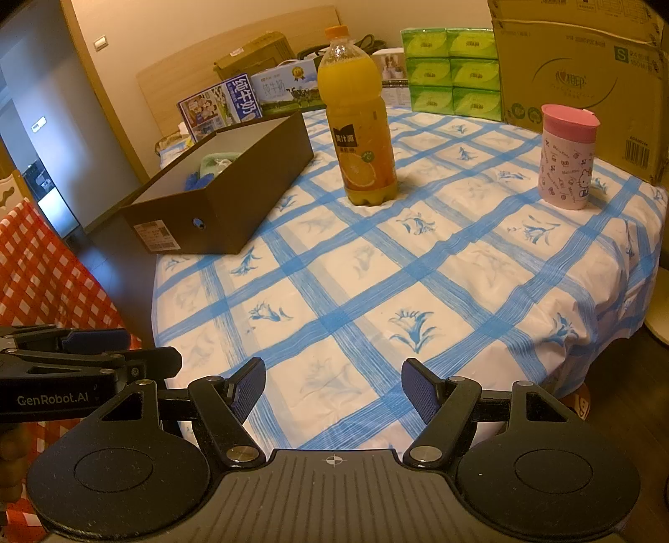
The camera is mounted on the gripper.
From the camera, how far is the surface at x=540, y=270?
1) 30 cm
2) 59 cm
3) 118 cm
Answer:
1)
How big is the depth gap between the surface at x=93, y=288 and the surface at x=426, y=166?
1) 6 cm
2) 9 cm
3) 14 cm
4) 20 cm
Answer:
4)
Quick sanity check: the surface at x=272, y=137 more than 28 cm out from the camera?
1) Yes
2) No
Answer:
1)
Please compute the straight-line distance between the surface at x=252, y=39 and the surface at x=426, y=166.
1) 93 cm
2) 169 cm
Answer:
2)
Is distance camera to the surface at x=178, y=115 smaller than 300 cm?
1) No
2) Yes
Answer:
2)
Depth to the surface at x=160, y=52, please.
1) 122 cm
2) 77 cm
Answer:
1)
